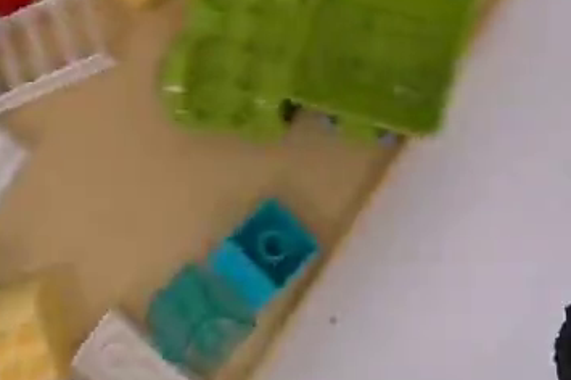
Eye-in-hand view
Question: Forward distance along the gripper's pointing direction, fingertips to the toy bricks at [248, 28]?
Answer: 194 millimeters

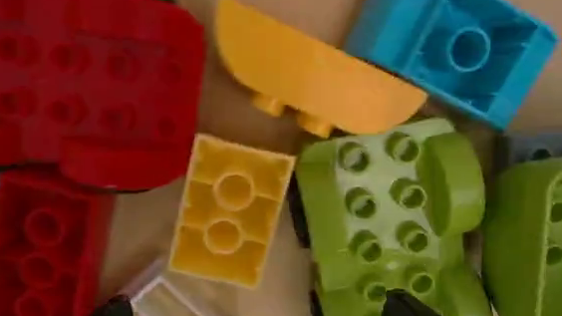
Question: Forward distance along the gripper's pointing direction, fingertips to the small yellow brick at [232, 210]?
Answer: 39 millimeters

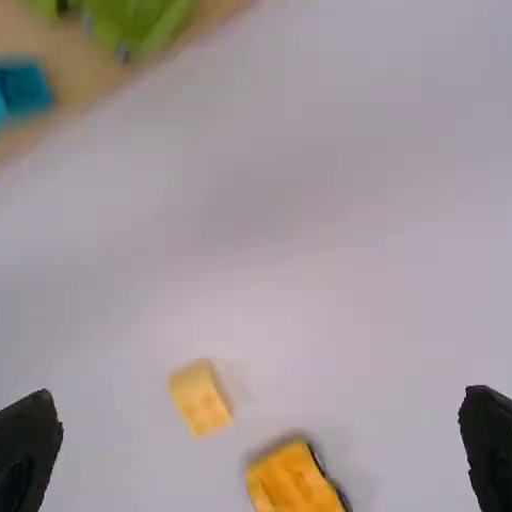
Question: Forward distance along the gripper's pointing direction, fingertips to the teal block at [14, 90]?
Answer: 205 millimeters

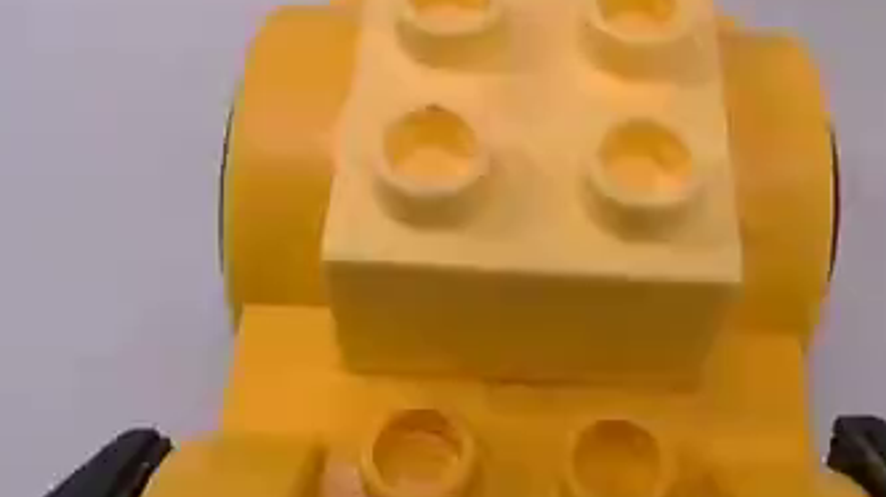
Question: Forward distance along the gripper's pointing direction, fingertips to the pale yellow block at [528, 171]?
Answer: 6 millimeters

